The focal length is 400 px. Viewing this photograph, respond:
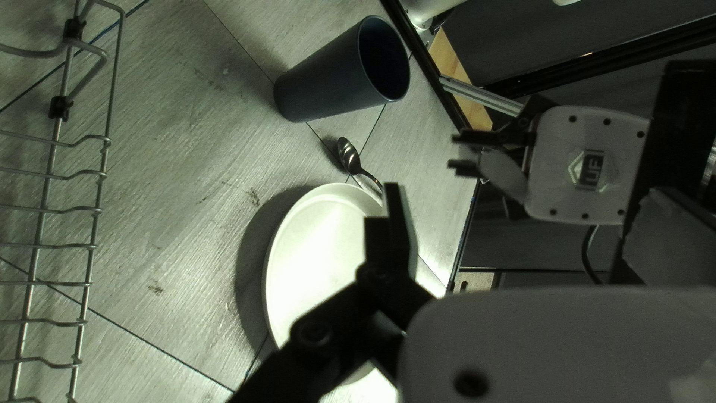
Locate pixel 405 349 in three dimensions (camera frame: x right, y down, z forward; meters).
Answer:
(0.009, 0.028, 0.075)

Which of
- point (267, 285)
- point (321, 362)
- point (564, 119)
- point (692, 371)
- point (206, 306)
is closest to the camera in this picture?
point (692, 371)

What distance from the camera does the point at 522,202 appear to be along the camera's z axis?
0.38 metres

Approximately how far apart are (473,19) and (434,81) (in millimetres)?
300

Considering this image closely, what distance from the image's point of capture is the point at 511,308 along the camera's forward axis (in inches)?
3.04

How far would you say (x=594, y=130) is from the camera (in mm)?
344

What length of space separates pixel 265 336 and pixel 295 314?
0.144 feet

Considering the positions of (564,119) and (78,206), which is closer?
(78,206)

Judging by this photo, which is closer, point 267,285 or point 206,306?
point 206,306

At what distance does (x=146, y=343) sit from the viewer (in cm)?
35.4

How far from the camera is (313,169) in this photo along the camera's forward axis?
52.9cm

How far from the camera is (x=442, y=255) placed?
29.19 inches

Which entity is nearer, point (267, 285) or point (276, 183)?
point (267, 285)

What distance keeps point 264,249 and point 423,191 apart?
35.4cm

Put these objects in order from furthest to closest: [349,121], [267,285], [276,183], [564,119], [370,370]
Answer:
[349,121]
[370,370]
[276,183]
[267,285]
[564,119]

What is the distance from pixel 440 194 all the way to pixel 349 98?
0.39 m

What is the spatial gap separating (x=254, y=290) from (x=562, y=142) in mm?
339

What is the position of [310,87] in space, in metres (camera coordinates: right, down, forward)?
(-0.049, -0.125, 0.444)

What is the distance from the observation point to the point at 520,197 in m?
0.38

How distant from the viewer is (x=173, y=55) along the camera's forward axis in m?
0.41

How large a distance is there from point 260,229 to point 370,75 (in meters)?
0.22

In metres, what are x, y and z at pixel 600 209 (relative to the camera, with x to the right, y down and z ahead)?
(0.217, 0.007, 0.356)

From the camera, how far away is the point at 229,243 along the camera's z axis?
1.400 ft
